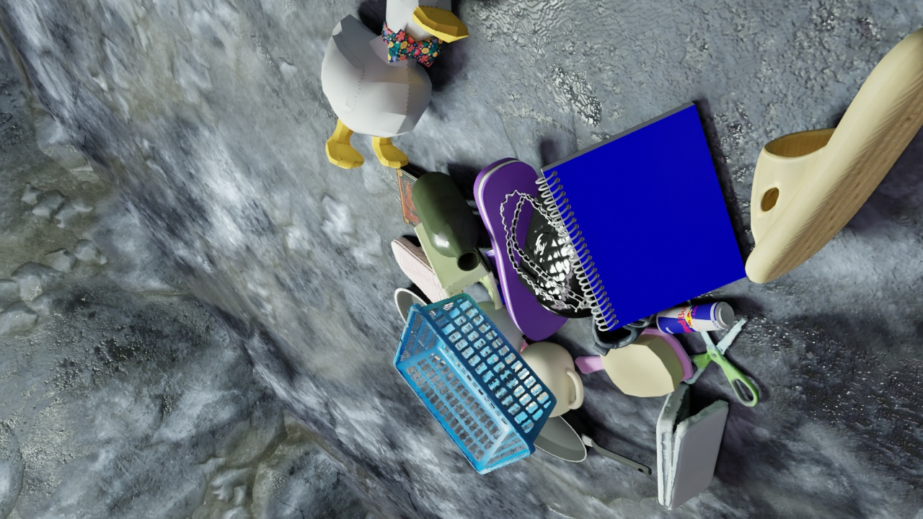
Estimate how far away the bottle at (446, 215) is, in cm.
92.4
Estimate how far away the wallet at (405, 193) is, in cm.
108.5
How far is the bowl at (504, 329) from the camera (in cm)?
109.7
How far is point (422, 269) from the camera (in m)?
1.11
